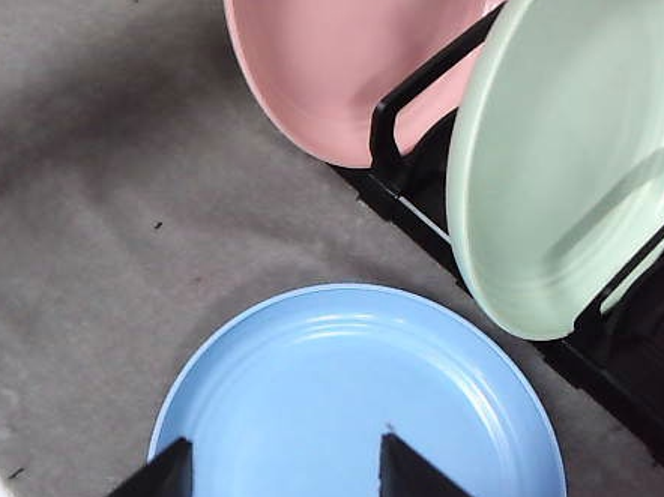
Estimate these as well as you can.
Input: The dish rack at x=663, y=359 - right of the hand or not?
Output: yes
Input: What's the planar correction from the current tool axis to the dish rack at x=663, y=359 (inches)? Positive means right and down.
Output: (+7.9, +3.5)
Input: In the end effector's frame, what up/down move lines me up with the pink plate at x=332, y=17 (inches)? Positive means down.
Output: -3.2
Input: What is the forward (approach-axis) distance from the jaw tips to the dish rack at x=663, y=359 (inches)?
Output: 8.6
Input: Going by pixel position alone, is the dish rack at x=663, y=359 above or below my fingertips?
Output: above
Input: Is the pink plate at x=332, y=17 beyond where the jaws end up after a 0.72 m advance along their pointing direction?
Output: no
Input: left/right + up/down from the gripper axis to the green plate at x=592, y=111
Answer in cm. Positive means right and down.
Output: (+15.2, -3.6)
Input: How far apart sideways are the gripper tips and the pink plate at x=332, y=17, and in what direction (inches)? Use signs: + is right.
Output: +1.1
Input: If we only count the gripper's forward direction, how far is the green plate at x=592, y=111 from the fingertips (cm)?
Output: 24.1
